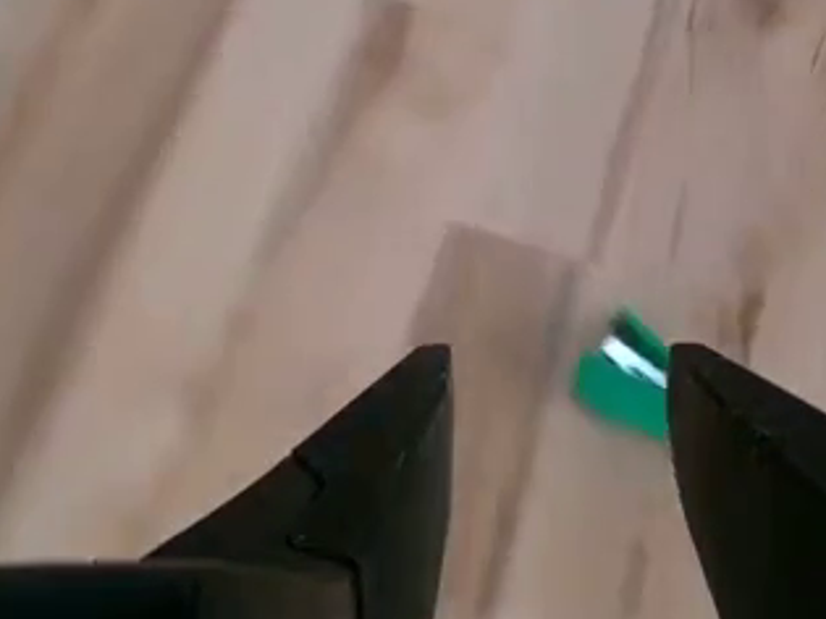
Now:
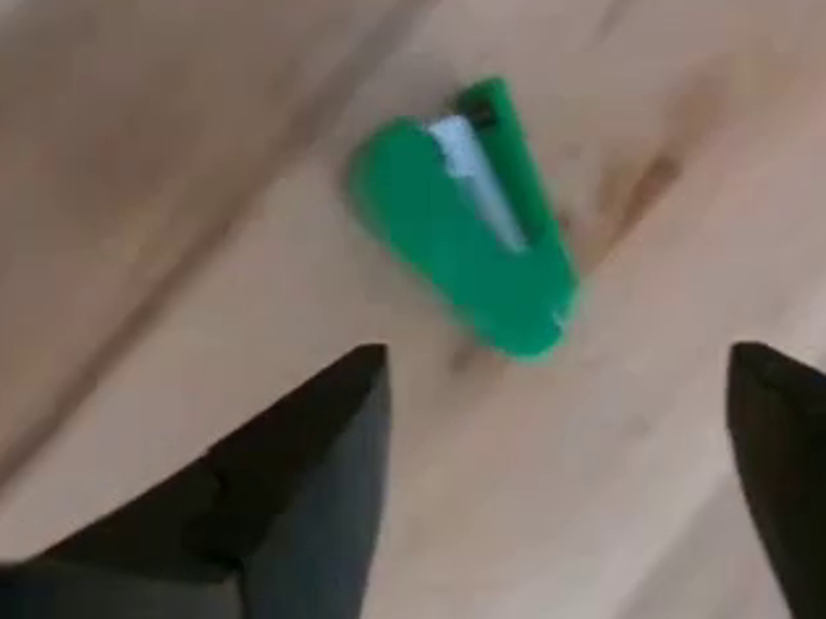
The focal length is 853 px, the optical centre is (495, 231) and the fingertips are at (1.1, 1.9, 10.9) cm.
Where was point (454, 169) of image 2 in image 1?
[623, 364]
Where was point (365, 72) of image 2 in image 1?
[559, 339]
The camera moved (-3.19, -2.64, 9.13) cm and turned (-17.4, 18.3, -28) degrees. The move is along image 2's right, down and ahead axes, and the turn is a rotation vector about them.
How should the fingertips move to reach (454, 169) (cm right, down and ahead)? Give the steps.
In image 1: (623, 364)
Lens distortion: small
Corrected for the turn = (623, 364) rotated by (17.4, -18.3, 28) degrees = (342, 89)
Parallax in x = 342 − 454 = -112 px
Pixels from centre = 342 − 495 = -153 px
Depth = (focal length × move right − pixels from centre × move ahead) ÷ parallax = (853 × (-3.19) − (-153) × 9.13) ÷ (-112) = (-2721.07 − (-1396.89)) ÷ (-112) = -1324.18 ÷ (-112) = 11.8 cm
Right of the camera = (x − centre x) × depth ÷ focal length = (454 − 495) × 11.8 ÷ 853 = -0.6 cm
Down from the camera = (y − centre y) × depth ÷ focal length = (169 − 231) × 11.8 ÷ 853 = -0.9 cm
Offset = (right, down, depth) − fingertips = (-0.6, -0.9, 11.8) − (1.1, 1.9, 10.9) = (-1.7, -2.8, 0.9) cm
Between the fingers? no
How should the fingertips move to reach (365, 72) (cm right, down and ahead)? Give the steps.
In image 1: (559, 339)
Lens distortion: small
Corrected for the turn = (559, 339) rotated by (17.4, -18.3, 28) degrees = (294, 35)
Parallax in x = 294 − 365 = -71 px
Pixels from centre = 294 − 495 = -201 px
Depth = (focal length × move right − pixels from centre × move ahead) ÷ parallax = (853 × (-3.19) − (-201) × 9.13) ÷ (-71) = (-2721.07 − (-1835.13)) ÷ (-71) = -885.94 ÷ (-71) = 12.5 cm
Right of the camera = (x − centre x) × depth ÷ focal length = (365 − 495) × 12.5 ÷ 853 = -1.9 cm
Down from the camera = (y − centre y) × depth ÷ focal length = (72 − 231) × 12.5 ÷ 853 = -2.3 cm
Offset = (right, down, depth) − fingertips = (-1.9, -2.3, 12.5) − (1.1, 1.9, 10.9) = (-3.0, -4.2, 1.6) cm
Between the fingers? no
